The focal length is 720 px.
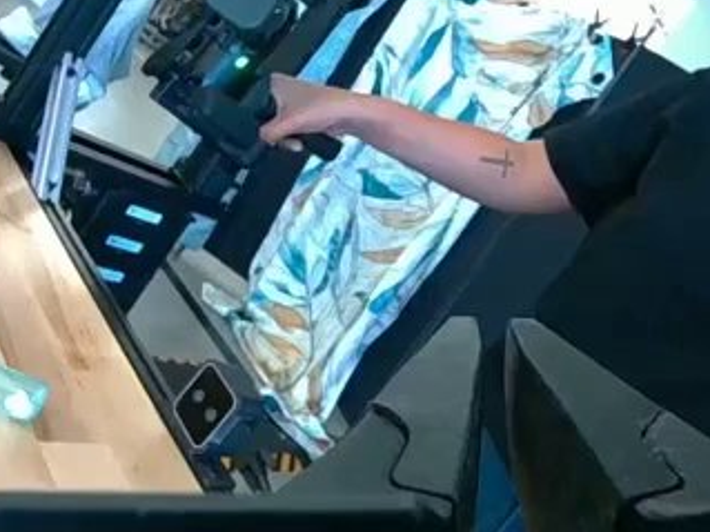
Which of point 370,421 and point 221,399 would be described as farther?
point 221,399

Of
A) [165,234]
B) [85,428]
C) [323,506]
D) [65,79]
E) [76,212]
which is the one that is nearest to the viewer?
[323,506]

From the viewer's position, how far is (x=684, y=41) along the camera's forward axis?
278.5 cm

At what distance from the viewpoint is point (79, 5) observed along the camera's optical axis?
704 mm

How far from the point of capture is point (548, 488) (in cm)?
7.9

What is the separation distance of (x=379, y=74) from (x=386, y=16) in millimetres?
248

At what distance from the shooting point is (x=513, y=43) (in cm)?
245.6

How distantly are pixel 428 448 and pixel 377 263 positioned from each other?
262.1cm

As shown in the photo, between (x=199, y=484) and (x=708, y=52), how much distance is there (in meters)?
2.878

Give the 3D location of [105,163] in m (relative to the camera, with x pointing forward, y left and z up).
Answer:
(0.813, 0.268, 0.112)

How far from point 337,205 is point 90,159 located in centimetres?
205.4

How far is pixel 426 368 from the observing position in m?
0.086

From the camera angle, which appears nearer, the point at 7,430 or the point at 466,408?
the point at 466,408

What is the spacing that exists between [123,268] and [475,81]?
1.884 meters

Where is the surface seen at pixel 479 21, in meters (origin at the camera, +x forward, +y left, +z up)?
(2.541, -0.453, 0.889)

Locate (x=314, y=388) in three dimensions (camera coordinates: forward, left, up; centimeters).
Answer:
(264.5, 13.5, -43.6)

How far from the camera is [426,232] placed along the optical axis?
8.304ft

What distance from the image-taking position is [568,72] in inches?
92.20

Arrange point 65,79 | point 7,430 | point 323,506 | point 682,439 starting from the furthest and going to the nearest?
1. point 65,79
2. point 7,430
3. point 682,439
4. point 323,506

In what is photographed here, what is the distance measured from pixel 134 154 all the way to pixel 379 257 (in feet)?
6.033

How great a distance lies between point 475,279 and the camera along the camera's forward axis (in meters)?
2.394

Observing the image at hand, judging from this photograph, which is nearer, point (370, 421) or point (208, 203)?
point (370, 421)

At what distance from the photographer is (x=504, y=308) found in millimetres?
2321
